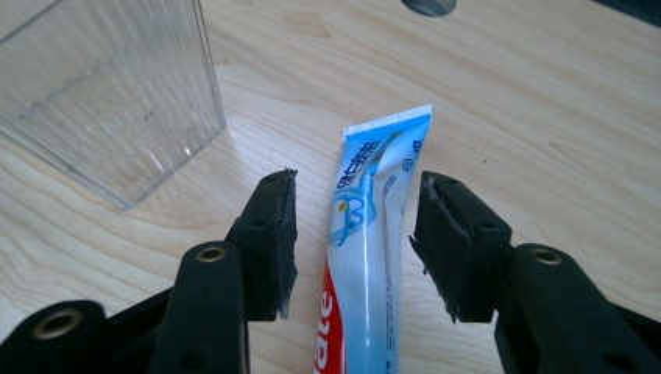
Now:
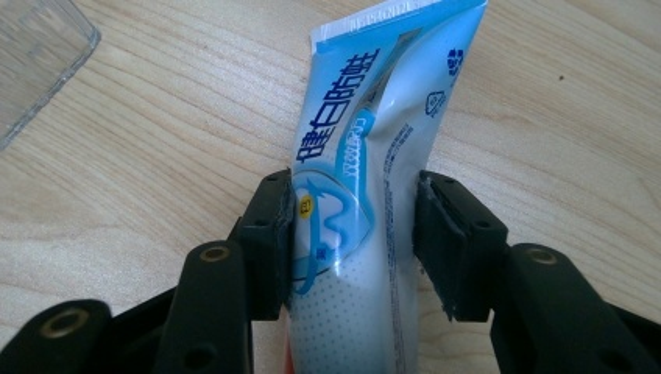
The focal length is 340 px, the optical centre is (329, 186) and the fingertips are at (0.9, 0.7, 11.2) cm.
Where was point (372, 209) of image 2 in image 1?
[375, 208]
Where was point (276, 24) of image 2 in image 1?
[323, 124]
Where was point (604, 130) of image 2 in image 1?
[511, 191]
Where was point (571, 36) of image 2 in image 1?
[490, 140]
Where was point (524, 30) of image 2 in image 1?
[462, 135]
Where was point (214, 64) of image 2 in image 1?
[287, 142]
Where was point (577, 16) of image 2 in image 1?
[493, 129]
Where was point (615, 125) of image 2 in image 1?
[517, 189]
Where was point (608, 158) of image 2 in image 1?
[515, 207]
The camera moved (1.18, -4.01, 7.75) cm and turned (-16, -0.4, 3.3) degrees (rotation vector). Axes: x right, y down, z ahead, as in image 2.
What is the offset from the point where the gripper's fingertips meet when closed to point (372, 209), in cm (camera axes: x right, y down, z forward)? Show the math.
Match in image 1: (375, 208)
Lens distortion: small
Corrected for the turn = (375, 208) rotated by (16, 0.4, -3.3) degrees = (377, 109)
Shift in y = 109 − 209 = -100 px
Pixels from centre = 109 − 186 = -77 px
Depth = (focal length × move down − pixels from centre × move ahead) / shift = (340 × (-4.01) − (-77) × 7.75) / (-100) = (-1363.4 − (-596.75)) / (-100) = -766.65 / (-100) = 7.7 cm
Right of the camera = (x − centre x) × depth / focal length = (372 − 329) × 7.7 / 340 = 1.0 cm
Down from the camera = (y − centre y) × depth / focal length = (209 − 186) × 7.7 / 340 = 0.5 cm
From the fingertips = (right, down, depth) − fingertips = (1.0, 0.5, 7.7) − (0.9, 0.7, 11.2) = (0.1, -0.2, -3.5) cm
Between the fingers? maybe
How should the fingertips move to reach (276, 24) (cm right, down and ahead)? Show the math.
Match in image 1: (323, 124)
Lens distortion: small
Corrected for the turn = (323, 124) rotated by (16, 0.4, -3.3) degrees = (318, 18)
Shift in x = 318 − 276 = 42 px
Pixels from centre = 318 − 329 = -11 px
Depth = (focal length × move right − pixels from centre × move ahead) / shift = (340 × 1.18 − (-11) × 7.75) / 42 = (401.2 − (-85.25)) / 42 = 486.45 / 42 = 11.6 cm
Right of the camera = (x − centre x) × depth / focal length = (276 − 329) × 11.6 / 340 = -1.8 cm
Down from the camera = (y − centre y) × depth / focal length = (24 − 186) × 11.6 / 340 = -5.5 cm
From the fingertips = (right, down, depth) − fingertips = (-1.8, -5.5, 11.6) − (0.9, 0.7, 11.2) = (-2.7, -6.2, 0.4) cm
Between the fingers? no
